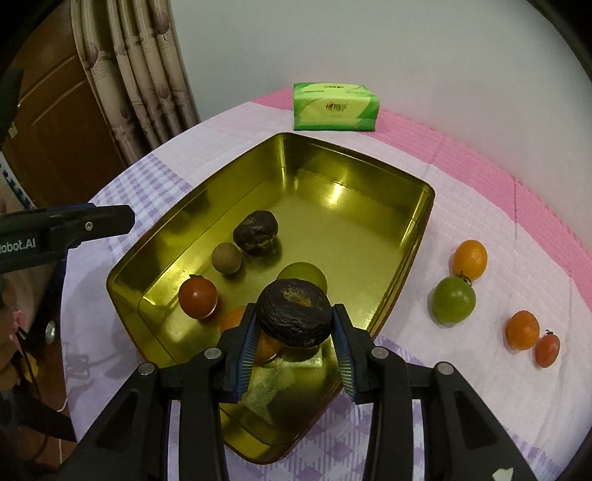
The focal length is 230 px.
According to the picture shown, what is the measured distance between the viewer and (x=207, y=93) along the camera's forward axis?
0.75m

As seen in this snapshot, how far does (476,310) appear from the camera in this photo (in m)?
0.15

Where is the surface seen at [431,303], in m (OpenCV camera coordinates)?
(0.111, 0.042, 0.157)

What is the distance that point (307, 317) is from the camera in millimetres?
100

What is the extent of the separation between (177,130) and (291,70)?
2.349 ft

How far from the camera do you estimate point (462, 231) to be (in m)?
0.20

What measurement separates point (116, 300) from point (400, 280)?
19.3cm

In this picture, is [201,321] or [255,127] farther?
[255,127]

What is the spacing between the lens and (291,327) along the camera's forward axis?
0.10 meters

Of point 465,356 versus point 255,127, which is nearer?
point 465,356

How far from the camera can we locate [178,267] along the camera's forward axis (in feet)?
0.62

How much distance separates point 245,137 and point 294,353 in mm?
316

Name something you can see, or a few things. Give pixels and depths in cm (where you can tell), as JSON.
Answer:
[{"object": "gold tray", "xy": [403, 266]}, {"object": "tabletop", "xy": [462, 207], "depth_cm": 21.6}]

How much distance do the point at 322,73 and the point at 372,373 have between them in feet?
1.87

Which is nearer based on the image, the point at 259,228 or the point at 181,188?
the point at 259,228

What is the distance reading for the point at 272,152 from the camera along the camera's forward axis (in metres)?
0.23

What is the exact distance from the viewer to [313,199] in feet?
0.74

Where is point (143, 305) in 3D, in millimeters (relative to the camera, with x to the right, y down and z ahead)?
(-136, 49, 169)
